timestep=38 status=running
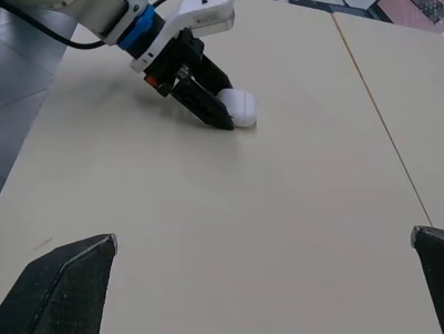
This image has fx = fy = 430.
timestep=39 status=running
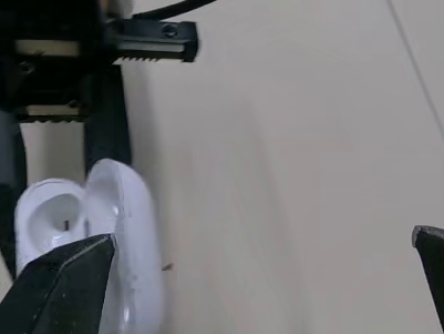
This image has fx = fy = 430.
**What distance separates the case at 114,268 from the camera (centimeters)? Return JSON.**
{"estimate_cm": 10.2}

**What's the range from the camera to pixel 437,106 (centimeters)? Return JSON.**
{"estimate_cm": 36.6}

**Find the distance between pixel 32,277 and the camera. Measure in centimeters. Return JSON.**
{"estimate_cm": 7.2}

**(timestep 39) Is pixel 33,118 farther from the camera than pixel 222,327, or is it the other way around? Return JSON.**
{"estimate": "pixel 222,327"}

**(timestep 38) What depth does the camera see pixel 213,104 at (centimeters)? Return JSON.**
{"estimate_cm": 42.5}

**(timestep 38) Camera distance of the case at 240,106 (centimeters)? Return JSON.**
{"estimate_cm": 45.6}

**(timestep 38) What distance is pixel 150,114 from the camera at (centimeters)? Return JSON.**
{"estimate_cm": 44.5}

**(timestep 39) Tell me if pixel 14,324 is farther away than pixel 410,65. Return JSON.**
{"estimate": false}

